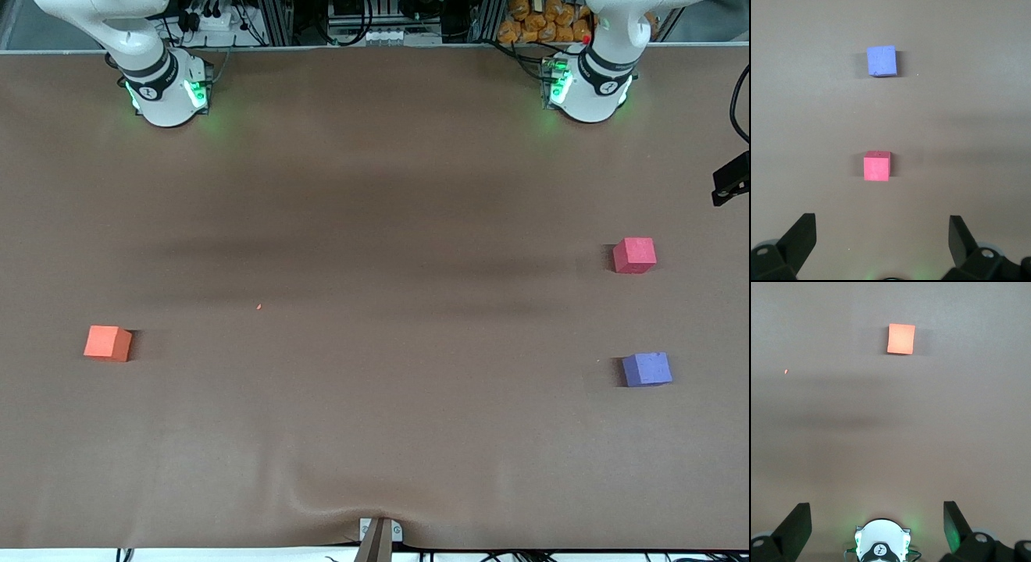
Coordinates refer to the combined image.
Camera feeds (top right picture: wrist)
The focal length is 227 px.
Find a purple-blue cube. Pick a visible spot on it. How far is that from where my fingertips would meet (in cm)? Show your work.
Where the fingertips would meet: at (882, 227), depth ≈ 16.4 cm
Purple-blue cube: at (883, 60), depth ≈ 49.3 cm
Ahead = object depth - fingertip depth = 49.3 - 16.4 = 32.9 cm
Right of the fingertips ≈ -2.0 cm
Down from the fingertips ≈ -24.0 cm
Distance = √(ahead² + right² + down²) = √(32.9² + (-2.0)² + (-24.0)²) = 40.8 cm
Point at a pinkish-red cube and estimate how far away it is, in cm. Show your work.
Location: (877, 166)
Opposite edges: (877, 150), (877, 181)
Apparent span = 181 - 150 = 31 px
Real span ≈ 7.8 cm
Distance from the camera = focal length · real span / apparent span = 227 · 7.8 / 31 = 57.1 cm
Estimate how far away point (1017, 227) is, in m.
0.629
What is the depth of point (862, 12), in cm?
52.3
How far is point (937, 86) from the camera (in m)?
0.555
